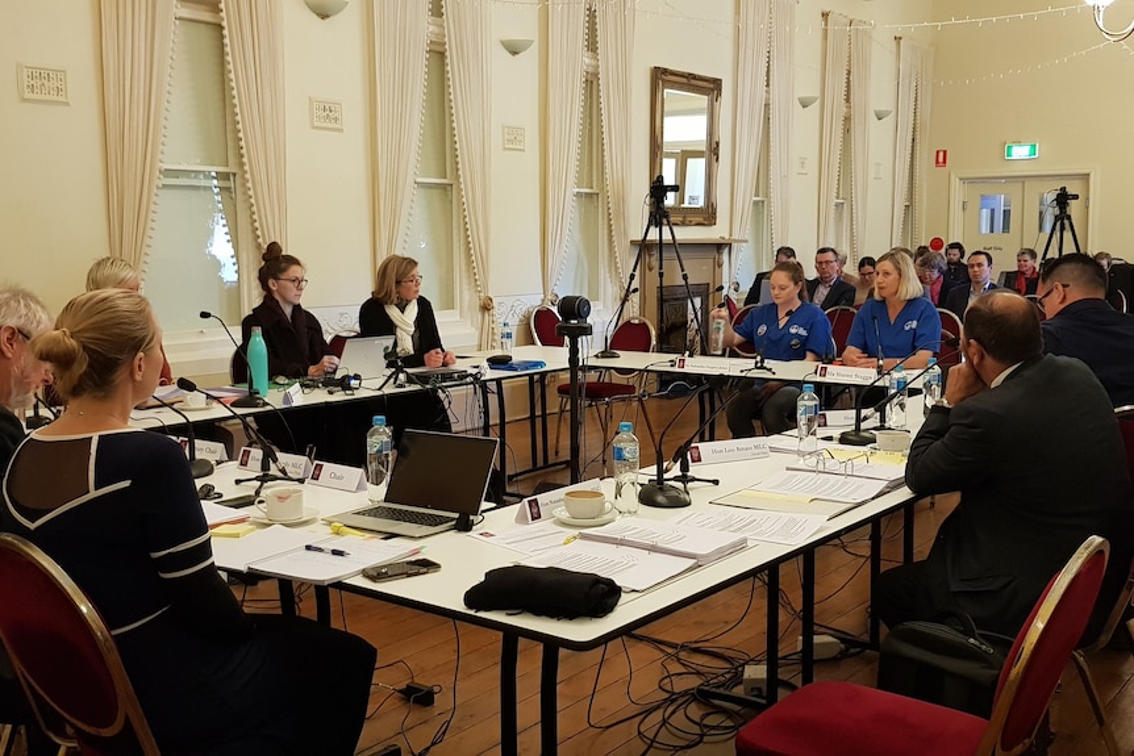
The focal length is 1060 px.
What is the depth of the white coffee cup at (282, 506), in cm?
252.5
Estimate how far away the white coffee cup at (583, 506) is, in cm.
246.1
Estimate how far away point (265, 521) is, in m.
2.584
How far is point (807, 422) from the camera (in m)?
3.271
